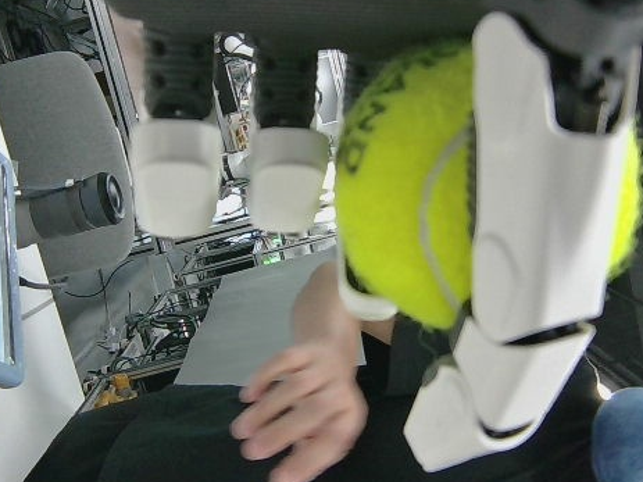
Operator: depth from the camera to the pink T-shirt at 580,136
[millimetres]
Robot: Not in view.
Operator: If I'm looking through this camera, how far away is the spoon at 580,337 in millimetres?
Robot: Not in the image.
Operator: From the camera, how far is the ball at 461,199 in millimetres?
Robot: 108
